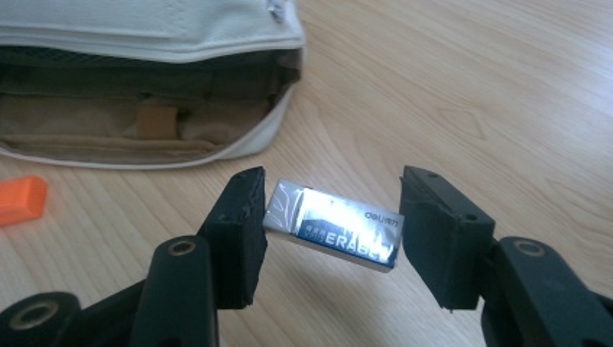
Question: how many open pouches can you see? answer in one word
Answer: one

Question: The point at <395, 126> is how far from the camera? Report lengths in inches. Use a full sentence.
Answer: In this image, the depth of the point at <395, 126> is roughly 7.5 inches.

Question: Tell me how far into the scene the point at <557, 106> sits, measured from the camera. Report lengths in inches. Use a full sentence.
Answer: The point at <557, 106> sits 7.4 inches from the camera.

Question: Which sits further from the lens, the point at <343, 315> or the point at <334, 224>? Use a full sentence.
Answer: In terms of distance to the camera, between the point at <334, 224> and the point at <343, 315> the larger belongs to the point at <343, 315>.

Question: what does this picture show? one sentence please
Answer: a black two-fingered gripper is holding a small wrapped eraser above a light wooden surface, near an open pouch.

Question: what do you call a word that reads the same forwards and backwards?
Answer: it's called a palindrome.

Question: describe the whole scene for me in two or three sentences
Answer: two black gripper fingers are closed around a small eraser in a shiny white and blue wrapper, over a pale wood-grain surface. a light-coloured pouch with a brown lining lies open at the top left. part of a bright orange object pokes in at the left edge.

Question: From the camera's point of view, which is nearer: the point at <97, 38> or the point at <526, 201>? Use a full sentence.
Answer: For the point at <97, 38> versus the point at <526, 201>, closer to the camera is the point at <97, 38>.

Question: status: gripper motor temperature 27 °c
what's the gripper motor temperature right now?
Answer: the gripper motor temperature is 27 °c.

